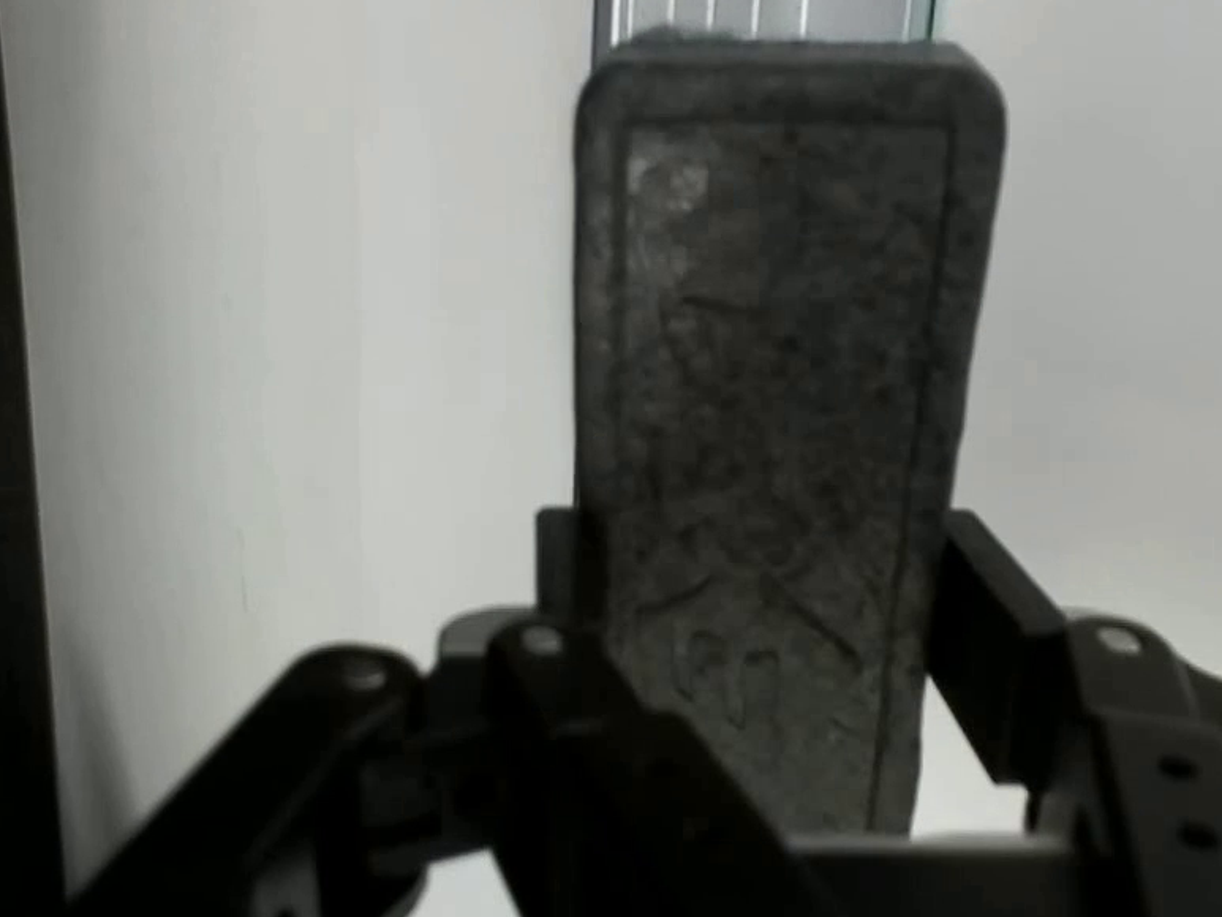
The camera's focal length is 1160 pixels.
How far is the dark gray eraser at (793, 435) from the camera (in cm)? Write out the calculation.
Physical size ≈ 4.7 cm
Opposite edges: (575, 426), (958, 442)
Apparent size = √((958 - 575)² + (442 - 426)²) = 383 px
Distance = focal length × physical size / apparent size = 1160 × 4.7 / 383 = 14.2 cm
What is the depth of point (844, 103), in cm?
13.1
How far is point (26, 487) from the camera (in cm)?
116.9
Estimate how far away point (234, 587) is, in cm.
68.3
